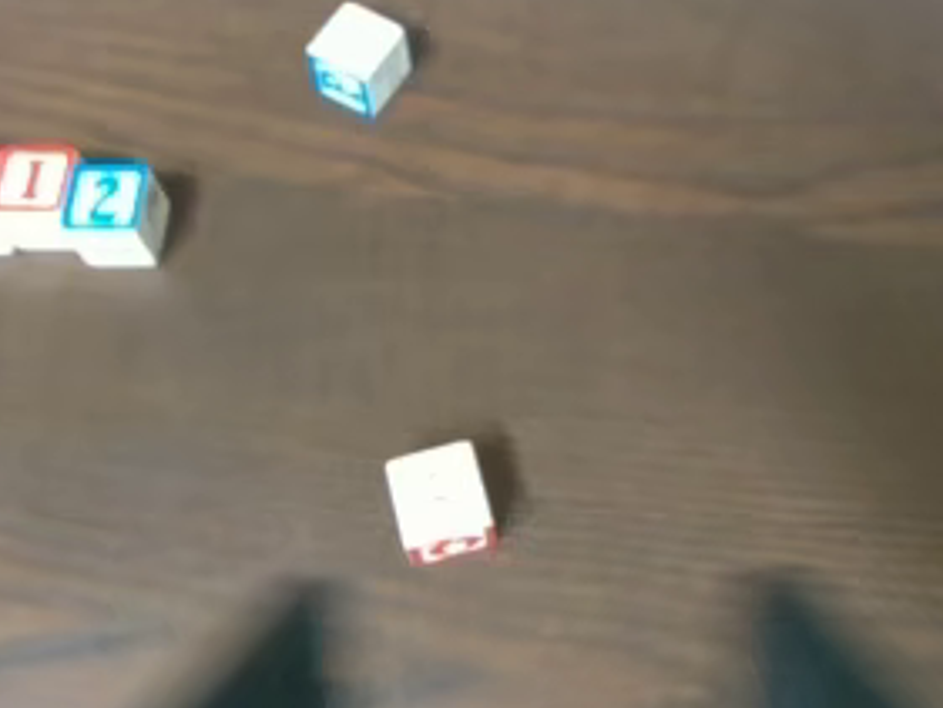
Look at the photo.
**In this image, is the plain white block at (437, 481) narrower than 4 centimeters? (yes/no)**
yes

